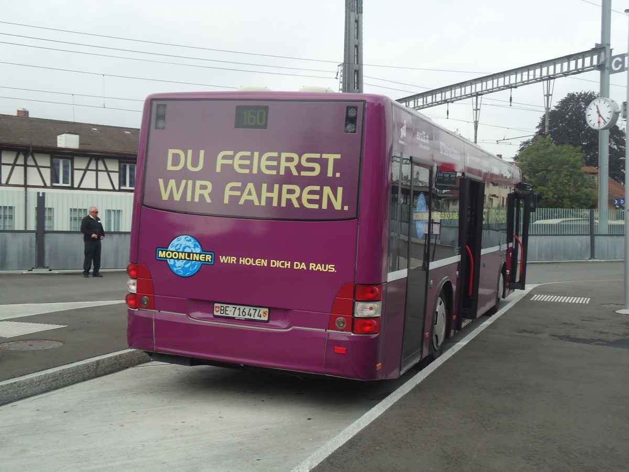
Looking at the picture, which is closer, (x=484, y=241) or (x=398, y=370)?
(x=398, y=370)

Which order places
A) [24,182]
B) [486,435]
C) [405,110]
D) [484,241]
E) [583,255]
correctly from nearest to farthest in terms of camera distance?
[486,435] < [405,110] < [484,241] < [583,255] < [24,182]

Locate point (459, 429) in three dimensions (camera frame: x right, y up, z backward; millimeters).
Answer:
(1174, -1559, -5594)

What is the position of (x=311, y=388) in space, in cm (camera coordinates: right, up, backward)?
(-3, -155, -702)

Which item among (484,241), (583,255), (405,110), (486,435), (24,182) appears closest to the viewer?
(486,435)

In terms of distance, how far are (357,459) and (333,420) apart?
120 centimetres

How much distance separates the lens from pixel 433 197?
747cm

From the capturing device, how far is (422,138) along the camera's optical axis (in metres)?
6.98

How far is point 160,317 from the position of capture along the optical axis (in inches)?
252

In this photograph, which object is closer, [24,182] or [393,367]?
[393,367]

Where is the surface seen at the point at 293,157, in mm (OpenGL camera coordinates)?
(-179, 682, -5988)

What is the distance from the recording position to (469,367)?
815cm

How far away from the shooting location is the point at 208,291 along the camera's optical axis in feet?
20.4

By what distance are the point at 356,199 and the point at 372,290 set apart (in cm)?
77

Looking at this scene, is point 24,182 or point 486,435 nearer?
point 486,435

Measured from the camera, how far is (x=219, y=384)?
23.6 ft

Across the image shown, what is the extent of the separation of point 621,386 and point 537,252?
2346 centimetres

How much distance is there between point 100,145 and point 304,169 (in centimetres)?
4662

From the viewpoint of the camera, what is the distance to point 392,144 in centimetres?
596

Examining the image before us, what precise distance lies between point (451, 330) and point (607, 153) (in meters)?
24.1

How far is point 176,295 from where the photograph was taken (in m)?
6.35

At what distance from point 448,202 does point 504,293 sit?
6.52m

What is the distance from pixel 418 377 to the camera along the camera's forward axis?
746 cm
